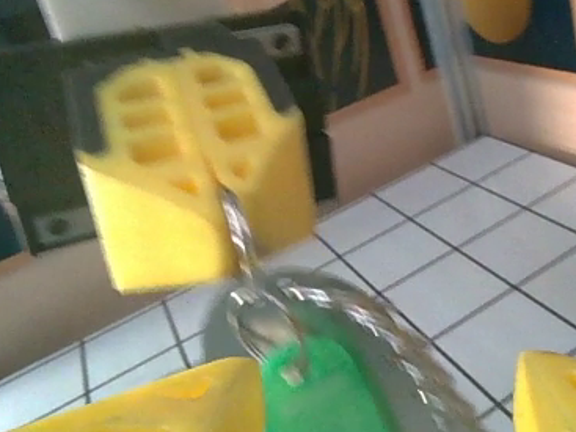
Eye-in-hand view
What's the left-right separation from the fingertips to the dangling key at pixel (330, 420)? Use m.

Should be 0.011m to the left.

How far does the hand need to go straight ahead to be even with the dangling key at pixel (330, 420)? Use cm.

Approximately 1.6cm.

